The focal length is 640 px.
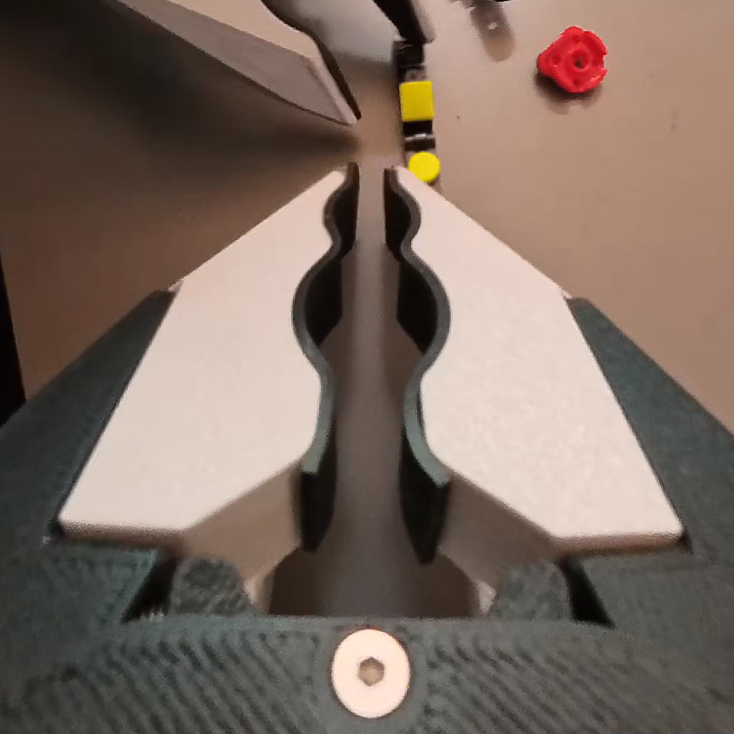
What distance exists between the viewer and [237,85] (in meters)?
0.17

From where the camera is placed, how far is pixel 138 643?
0.06m

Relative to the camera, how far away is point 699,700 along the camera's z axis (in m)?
0.06

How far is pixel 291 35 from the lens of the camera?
5.00 inches
